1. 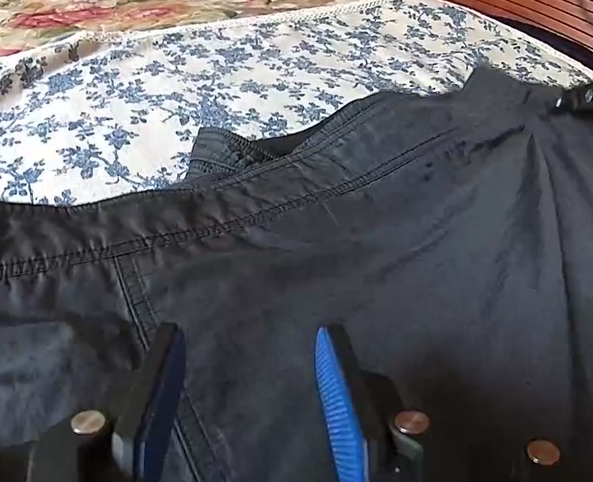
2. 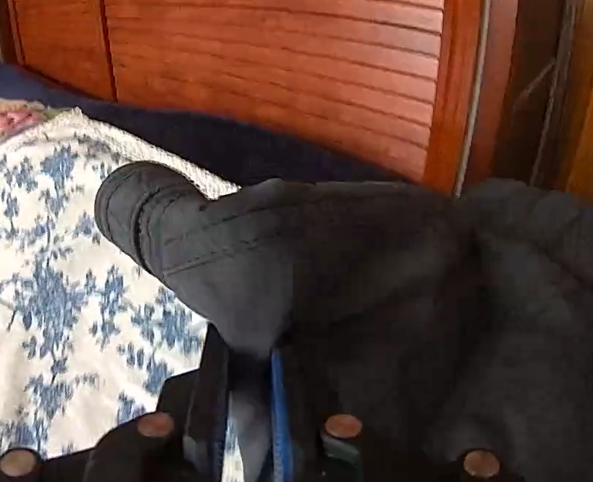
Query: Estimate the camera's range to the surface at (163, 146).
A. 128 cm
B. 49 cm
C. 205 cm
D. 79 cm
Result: B
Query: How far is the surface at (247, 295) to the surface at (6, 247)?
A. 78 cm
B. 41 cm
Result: B
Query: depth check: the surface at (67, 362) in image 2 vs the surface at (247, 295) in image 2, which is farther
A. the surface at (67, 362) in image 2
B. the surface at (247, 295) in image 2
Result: A
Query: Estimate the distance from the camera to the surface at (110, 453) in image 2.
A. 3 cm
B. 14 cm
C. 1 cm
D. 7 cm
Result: D
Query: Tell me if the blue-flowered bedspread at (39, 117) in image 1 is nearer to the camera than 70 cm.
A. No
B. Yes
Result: B
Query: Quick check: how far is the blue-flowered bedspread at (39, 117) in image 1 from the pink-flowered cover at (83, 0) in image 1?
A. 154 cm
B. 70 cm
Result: B
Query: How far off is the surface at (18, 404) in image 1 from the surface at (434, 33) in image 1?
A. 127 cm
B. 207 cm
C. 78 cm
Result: C
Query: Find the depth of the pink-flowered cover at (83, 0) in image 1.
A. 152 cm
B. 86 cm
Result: B
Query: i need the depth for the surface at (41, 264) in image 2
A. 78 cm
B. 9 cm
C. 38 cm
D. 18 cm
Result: C
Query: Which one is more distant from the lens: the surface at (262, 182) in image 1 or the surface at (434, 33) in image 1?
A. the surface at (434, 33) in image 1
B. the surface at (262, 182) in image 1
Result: A
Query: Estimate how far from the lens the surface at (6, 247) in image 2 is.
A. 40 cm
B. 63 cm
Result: A
